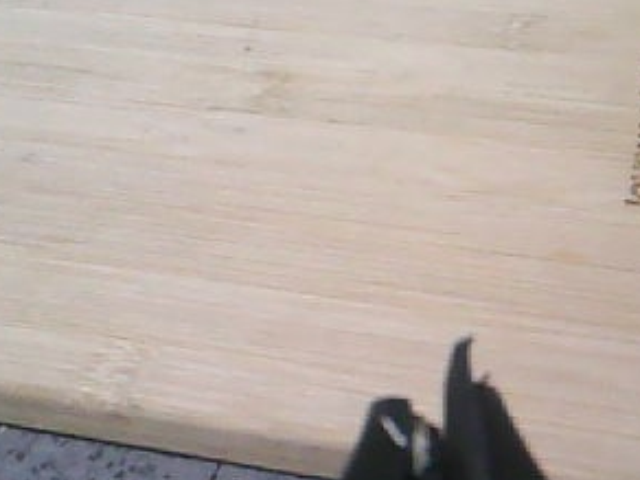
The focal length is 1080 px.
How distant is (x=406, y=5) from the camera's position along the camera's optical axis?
367mm

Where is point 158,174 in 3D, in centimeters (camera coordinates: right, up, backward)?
(-4.6, 1.9, -31.9)

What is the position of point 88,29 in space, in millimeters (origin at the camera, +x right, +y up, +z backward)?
(-79, 72, -377)

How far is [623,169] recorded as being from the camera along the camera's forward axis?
0.973 ft

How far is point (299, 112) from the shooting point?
0.332m

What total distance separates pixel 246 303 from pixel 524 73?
4.70 inches

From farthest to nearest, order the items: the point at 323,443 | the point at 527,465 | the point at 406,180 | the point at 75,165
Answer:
the point at 75,165 > the point at 406,180 > the point at 323,443 > the point at 527,465

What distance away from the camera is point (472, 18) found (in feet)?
1.168

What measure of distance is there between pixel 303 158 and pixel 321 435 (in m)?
0.095

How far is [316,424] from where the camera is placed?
0.826 feet

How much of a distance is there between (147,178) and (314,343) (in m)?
0.081

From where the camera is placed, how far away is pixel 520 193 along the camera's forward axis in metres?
0.294

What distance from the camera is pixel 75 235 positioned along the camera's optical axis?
1.000ft

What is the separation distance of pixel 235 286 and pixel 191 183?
44 mm

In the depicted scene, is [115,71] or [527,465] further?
[115,71]

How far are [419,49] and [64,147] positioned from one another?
115 mm

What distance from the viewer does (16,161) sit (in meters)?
0.330

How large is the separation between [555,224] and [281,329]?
0.256 feet

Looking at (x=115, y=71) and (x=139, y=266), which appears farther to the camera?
(x=115, y=71)

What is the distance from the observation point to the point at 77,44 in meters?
0.371

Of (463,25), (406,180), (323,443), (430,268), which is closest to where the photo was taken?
(323,443)

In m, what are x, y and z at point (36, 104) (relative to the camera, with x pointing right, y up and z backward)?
(-0.089, 0.043, -0.349)
